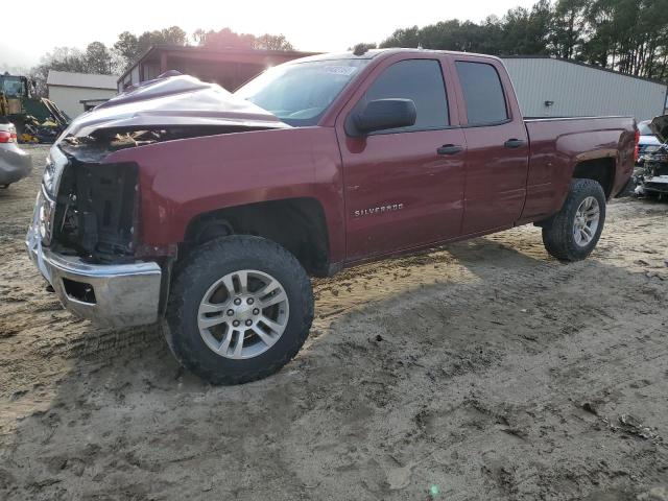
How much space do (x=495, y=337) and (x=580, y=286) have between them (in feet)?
5.22

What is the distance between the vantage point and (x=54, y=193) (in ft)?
9.40

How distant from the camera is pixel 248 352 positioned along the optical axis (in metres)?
3.07

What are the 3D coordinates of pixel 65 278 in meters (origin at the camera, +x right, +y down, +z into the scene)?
(-1.40, 0.14, 2.73)

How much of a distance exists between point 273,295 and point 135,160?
42.2 inches

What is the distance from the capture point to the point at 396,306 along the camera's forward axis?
430 centimetres

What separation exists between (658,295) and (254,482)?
402cm

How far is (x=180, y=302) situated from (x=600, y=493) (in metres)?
2.19

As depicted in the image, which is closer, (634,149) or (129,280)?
(129,280)

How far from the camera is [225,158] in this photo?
9.38 ft

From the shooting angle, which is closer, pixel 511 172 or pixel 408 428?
pixel 408 428

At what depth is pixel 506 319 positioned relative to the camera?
411 centimetres

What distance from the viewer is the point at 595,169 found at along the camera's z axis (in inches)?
228

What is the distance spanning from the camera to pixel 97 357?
11.0 feet

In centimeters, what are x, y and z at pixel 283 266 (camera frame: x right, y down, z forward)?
(-30, 9, 307)

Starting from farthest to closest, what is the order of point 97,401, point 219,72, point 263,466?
point 219,72 → point 97,401 → point 263,466

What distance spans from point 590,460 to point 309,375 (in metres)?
1.56

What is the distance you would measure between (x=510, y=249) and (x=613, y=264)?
107 centimetres

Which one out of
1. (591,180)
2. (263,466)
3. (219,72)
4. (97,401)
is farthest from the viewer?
(219,72)

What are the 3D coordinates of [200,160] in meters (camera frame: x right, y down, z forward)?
(-0.71, -0.48, 2.79)

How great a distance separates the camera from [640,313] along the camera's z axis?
4242 millimetres

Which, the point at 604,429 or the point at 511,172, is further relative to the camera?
the point at 511,172

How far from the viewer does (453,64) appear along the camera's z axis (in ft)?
13.8
